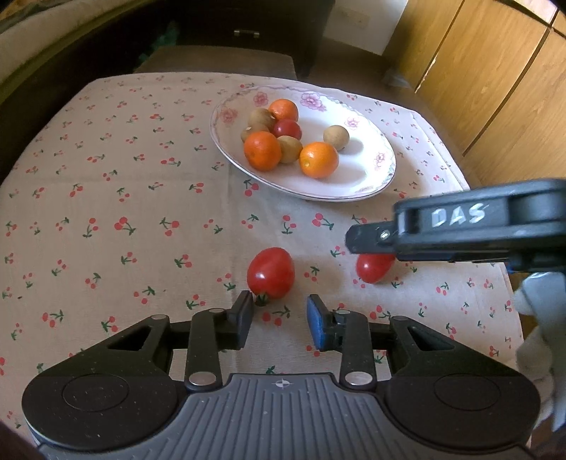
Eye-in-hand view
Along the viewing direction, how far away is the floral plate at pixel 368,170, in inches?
About 10.0 inches
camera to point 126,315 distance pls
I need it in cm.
About 14.6 centimetres
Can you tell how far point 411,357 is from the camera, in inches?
About 2.6 inches
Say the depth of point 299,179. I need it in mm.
About 234 millimetres
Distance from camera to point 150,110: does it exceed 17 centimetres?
Yep
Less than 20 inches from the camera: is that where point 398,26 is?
Nope
